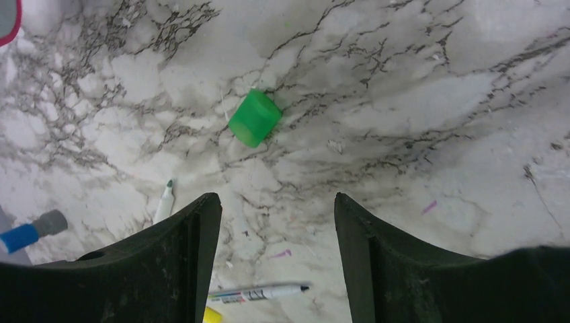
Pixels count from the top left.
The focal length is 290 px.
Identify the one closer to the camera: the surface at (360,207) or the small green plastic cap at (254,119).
the surface at (360,207)
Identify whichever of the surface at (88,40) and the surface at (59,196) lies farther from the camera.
the surface at (59,196)
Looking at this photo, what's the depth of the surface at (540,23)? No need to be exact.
approximately 5 inches
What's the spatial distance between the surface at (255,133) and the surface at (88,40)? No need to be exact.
approximately 7 inches
